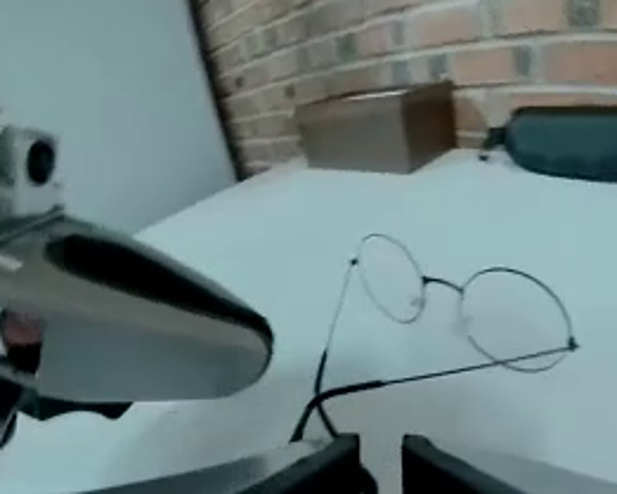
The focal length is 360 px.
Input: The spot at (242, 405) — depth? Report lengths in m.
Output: 0.184m
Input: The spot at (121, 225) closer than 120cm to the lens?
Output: yes
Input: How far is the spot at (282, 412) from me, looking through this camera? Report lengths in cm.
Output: 17.1cm
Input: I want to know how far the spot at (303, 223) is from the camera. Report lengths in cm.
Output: 37.2cm
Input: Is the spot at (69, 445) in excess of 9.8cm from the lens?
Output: yes
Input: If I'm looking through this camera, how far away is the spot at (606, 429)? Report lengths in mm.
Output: 102mm
